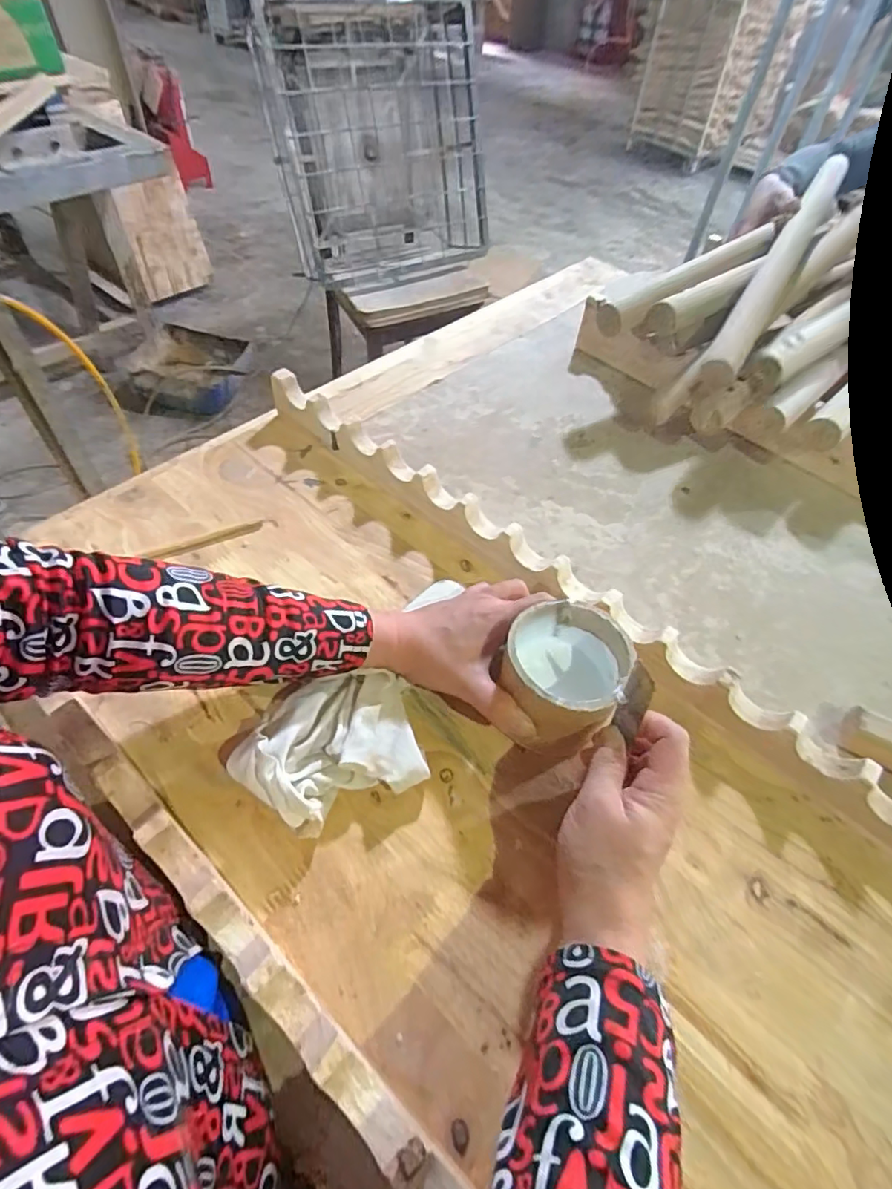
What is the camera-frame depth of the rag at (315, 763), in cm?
37.4
